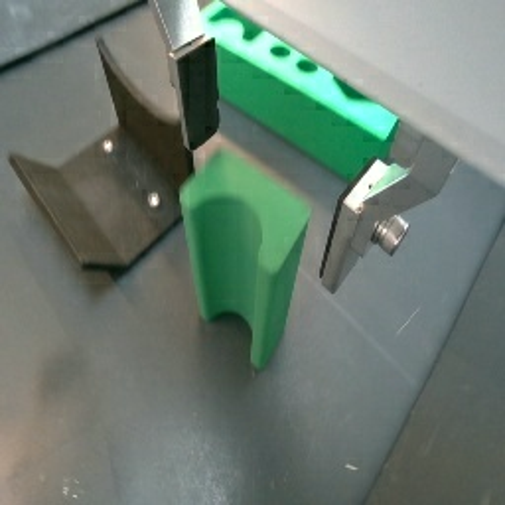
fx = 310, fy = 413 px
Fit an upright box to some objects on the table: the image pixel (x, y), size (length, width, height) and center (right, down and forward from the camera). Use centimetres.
green plastic block: [245, 231]; [6.0, 3.7, 10.1]; [-0.5, 1.2, 19.3] cm

